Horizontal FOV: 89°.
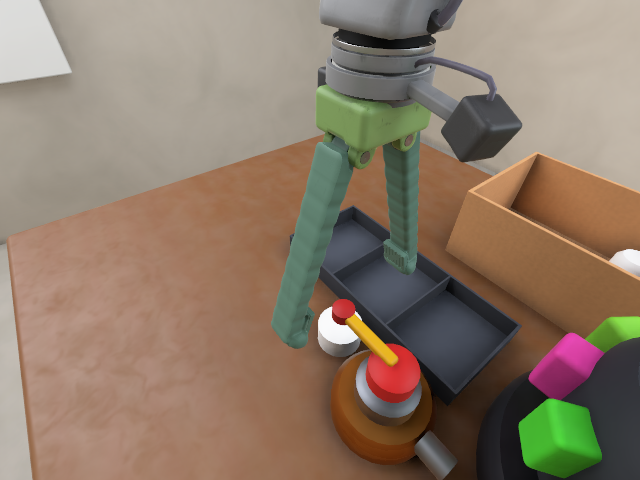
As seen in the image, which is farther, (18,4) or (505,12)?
(505,12)

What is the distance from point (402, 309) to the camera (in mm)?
494

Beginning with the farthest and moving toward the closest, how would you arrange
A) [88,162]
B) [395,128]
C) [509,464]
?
[88,162] > [509,464] > [395,128]

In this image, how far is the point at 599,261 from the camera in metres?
0.40

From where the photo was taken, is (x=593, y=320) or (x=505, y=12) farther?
(x=505, y=12)

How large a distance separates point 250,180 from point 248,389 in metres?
0.48

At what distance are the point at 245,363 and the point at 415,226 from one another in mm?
280

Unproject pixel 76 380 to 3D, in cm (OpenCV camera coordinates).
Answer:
(-30.6, 17.7, 41.1)

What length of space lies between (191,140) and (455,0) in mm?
2097

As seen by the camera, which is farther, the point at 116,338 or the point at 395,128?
the point at 116,338

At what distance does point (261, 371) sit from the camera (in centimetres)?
42.4

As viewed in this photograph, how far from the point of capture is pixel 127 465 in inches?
13.62

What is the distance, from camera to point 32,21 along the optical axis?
4.119 feet

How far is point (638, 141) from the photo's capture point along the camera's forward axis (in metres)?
1.66

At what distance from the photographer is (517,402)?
0.36 metres

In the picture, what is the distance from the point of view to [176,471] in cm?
34.3

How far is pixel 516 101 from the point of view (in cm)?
203.0

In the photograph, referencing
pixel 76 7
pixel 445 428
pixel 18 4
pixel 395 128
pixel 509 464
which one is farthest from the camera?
pixel 76 7

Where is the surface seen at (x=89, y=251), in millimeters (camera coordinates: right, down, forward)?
(-408, 20, 579)

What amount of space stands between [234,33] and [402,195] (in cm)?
197.3

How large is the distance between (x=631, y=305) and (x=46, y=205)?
89.28 inches

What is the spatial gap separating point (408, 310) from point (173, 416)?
1.068ft

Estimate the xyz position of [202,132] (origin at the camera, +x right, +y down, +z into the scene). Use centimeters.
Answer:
(-72.9, -66.7, 202.6)
